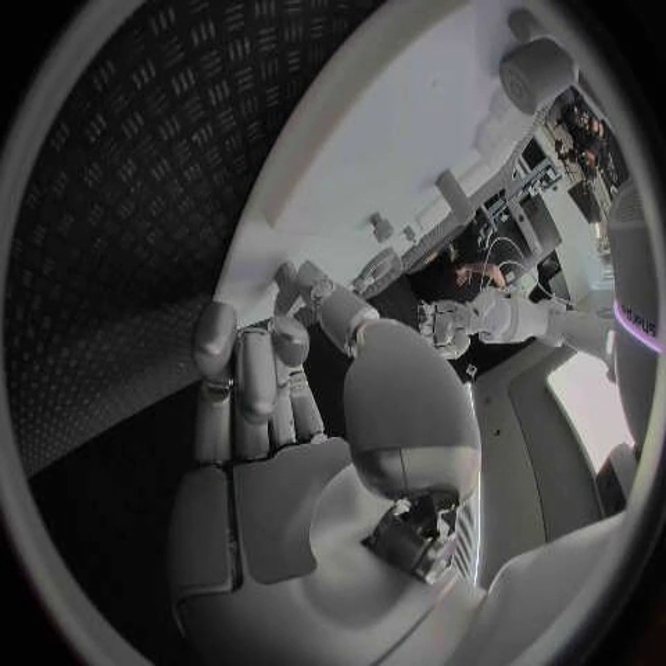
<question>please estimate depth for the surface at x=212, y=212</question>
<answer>2.4 in from the camera.</answer>
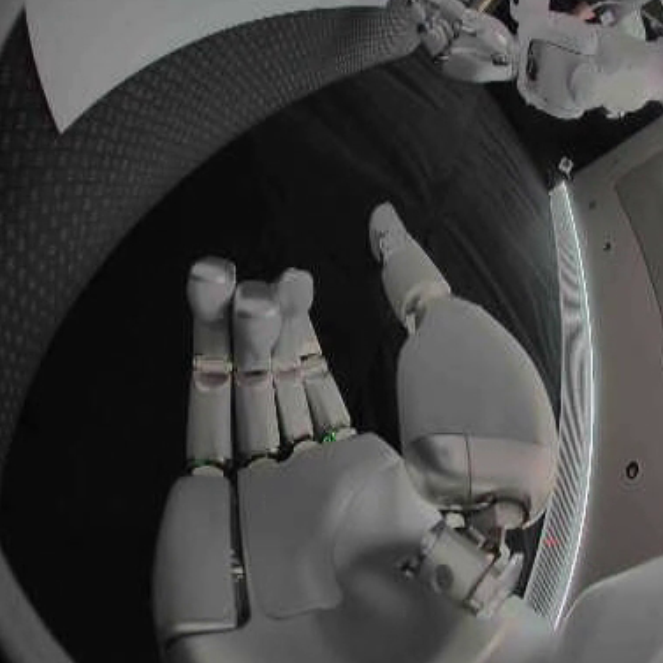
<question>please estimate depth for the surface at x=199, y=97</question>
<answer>5.6 in from the camera.</answer>
